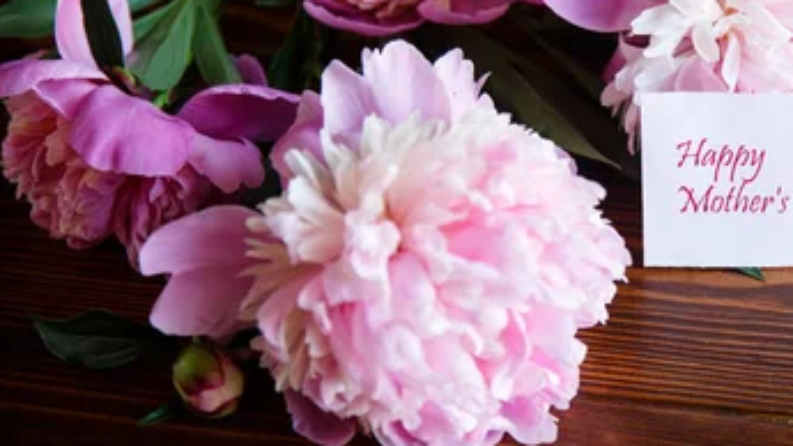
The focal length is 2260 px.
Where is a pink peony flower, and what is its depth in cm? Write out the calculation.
Pixel: (403, 263)
Endpoints: (155, 235), (610, 290)
Size in the image = √((610 - 155)² + (290 - 235)²) = 458 px
Physical size ≈ 14.4 cm
Depth = focal length · physical size / size in the image = 2260 · 14.4 / 458 = 71.1 cm
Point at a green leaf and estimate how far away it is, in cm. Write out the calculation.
Pixel: (539, 100)
Endpoints: (451, 31), (630, 171)
Size in the image = √((630 - 451)² + (171 - 31)²) = 227 px
Physical size ≈ 8.4 cm
Depth = focal length · physical size / size in the image = 2260 · 8.4 / 227 = 83.6 cm
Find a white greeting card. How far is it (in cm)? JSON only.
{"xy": [768, 180], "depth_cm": 80.8}
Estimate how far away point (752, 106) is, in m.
0.791
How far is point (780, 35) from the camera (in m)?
0.769
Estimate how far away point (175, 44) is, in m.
0.837
